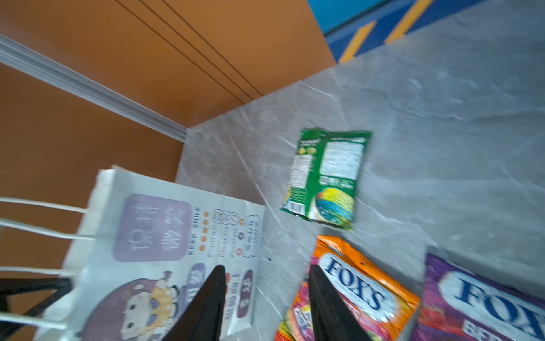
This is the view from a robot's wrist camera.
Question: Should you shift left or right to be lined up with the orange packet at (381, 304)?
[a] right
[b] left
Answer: [a] right

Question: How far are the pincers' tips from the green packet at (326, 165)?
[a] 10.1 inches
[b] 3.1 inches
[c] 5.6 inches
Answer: [a] 10.1 inches

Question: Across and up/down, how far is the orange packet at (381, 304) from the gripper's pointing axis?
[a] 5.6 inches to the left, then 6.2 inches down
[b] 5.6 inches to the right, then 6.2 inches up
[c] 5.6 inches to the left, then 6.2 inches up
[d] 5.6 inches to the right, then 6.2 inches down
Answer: [d] 5.6 inches to the right, then 6.2 inches down

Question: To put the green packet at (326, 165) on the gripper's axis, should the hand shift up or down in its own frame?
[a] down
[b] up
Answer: [a] down

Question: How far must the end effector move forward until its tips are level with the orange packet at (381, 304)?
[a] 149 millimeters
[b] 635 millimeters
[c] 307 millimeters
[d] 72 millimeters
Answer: [d] 72 millimeters

